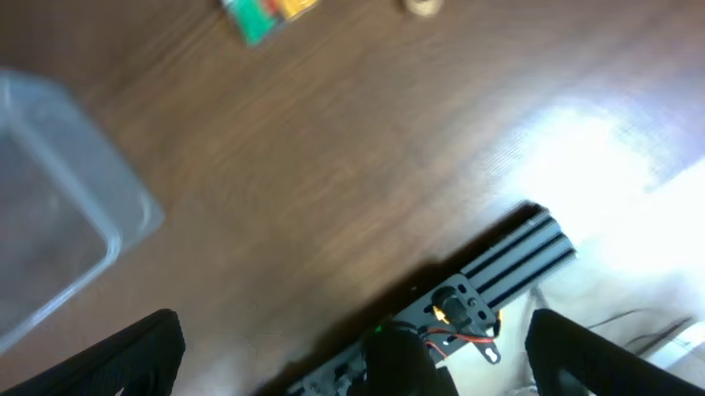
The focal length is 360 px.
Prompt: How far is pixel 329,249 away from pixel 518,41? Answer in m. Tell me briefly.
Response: Just about 0.267m.

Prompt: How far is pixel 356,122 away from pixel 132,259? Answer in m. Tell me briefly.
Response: Just about 0.270m.

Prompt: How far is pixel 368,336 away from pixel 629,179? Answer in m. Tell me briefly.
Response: Just about 0.303m.

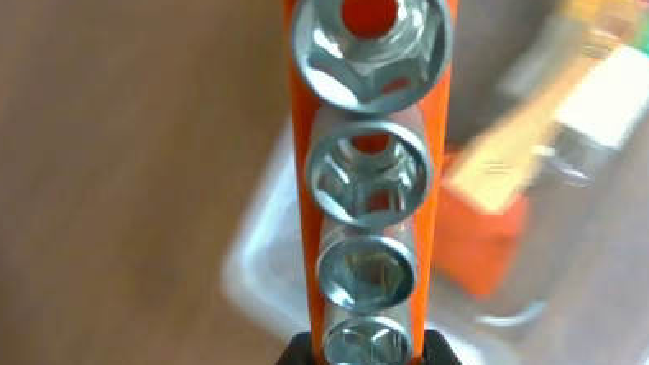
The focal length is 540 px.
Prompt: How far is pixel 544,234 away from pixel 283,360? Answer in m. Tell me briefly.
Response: Just about 0.274m.

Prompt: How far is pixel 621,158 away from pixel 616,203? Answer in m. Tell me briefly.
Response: Just about 0.027m.

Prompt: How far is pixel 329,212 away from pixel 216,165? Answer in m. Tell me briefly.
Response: Just about 0.292m.

